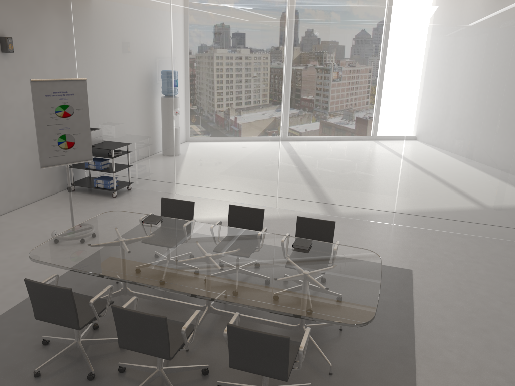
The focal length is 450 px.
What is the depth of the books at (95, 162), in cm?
771.6
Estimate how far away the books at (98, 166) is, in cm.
773.7
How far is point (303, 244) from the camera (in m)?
4.296
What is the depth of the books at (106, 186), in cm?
778.3
